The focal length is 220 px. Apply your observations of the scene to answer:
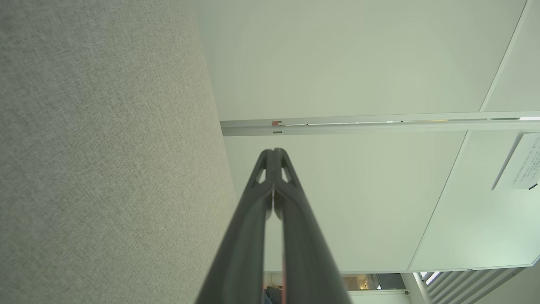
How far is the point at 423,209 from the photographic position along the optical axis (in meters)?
0.985

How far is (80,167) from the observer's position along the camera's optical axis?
15.2 centimetres

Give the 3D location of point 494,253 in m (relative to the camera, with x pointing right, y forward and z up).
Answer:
(1.188, 1.099, -0.538)

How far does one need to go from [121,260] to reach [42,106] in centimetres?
14.6

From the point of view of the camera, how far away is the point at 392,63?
65.8cm

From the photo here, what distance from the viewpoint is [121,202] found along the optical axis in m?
0.191

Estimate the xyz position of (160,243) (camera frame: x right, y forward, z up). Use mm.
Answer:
(-127, 248, -106)

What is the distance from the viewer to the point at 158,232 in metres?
0.244

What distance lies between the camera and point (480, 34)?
586mm

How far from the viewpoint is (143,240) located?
0.725ft

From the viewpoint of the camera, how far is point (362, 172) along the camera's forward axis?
0.901 m

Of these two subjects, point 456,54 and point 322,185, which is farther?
point 322,185

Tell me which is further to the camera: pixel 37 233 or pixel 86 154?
pixel 86 154

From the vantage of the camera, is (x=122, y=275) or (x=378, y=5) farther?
(x=378, y=5)

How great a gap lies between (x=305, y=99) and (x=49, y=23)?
2.281 ft

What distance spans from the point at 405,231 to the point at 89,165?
1281 mm

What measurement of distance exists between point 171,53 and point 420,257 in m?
1.467
